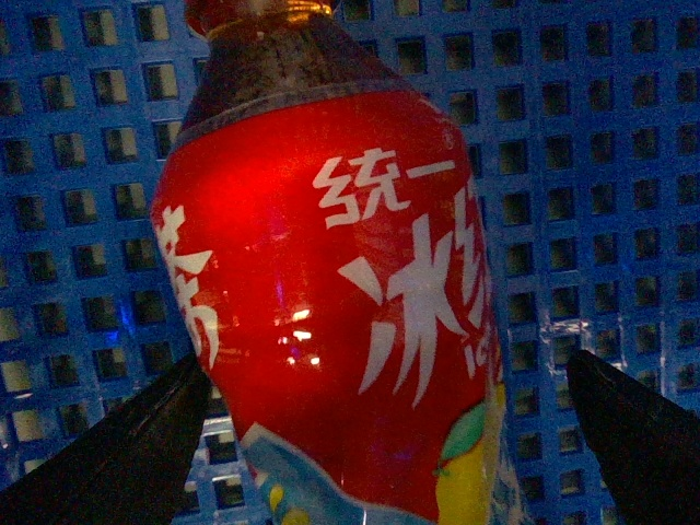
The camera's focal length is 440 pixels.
(1) If I drew a straight line from the drink at <329, 307> to the point at <131, 313>, how long would it be, in centimeters? No need to be exact.
Solution: 8 cm or so.
(2) How far would I have to move to get from the point at <89, 323> to the point at <154, 334> in a straight line, in centimeters? No need to be exact.
Solution: They're about 2 cm apart.
(3) Check if the point at <256, 504> is closer to camera than the drink at <329, 307>. Reply YES or NO.
Solution: NO
(4) distance from camera to the point at <154, 334>, in centimeters? No need to be exact.
Solution: Estimated at 12 cm.
(5) What depth would a depth sensor at the camera report for the point at <89, 323>, in centimeters? No need to be exact.
Solution: Estimated at 12 cm.
